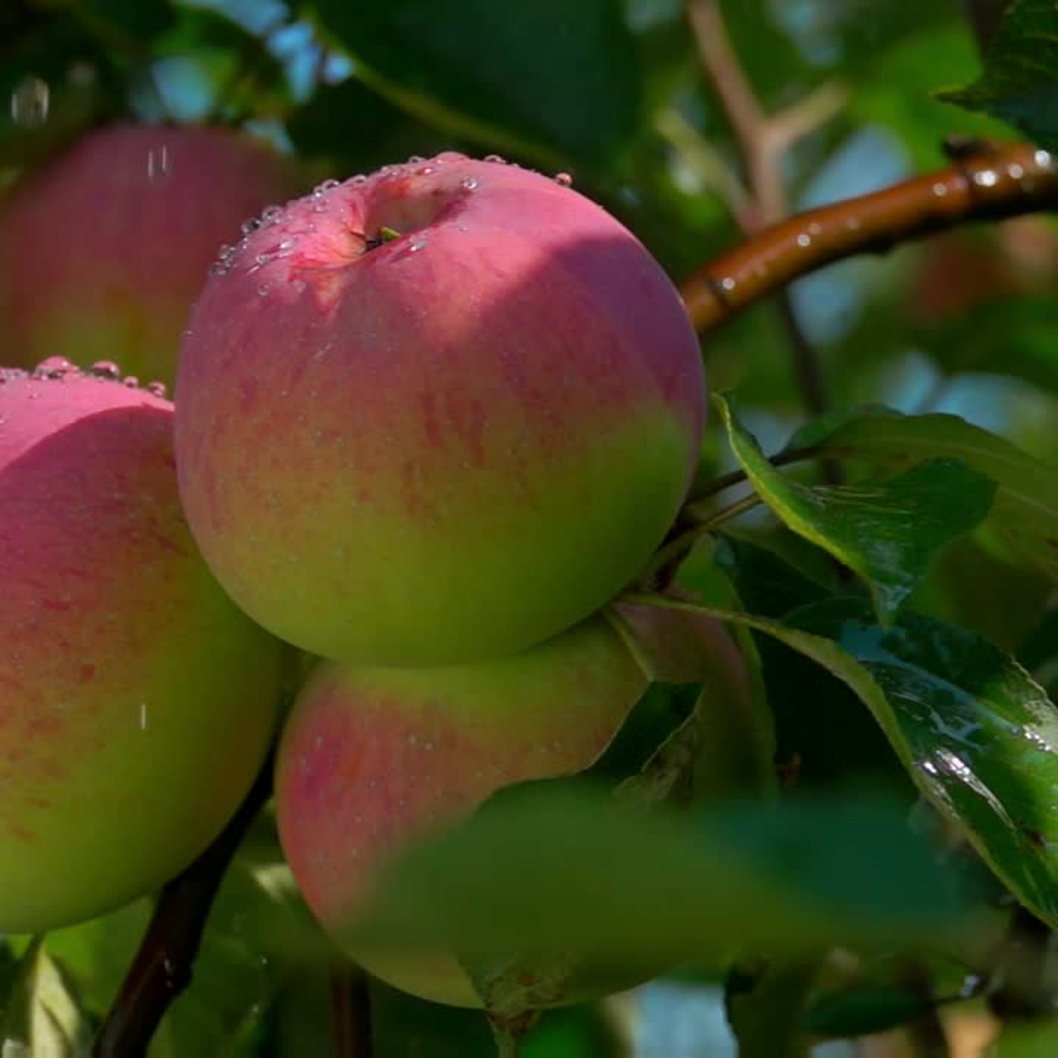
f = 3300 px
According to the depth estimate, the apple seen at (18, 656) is 48.5 cm from the camera.
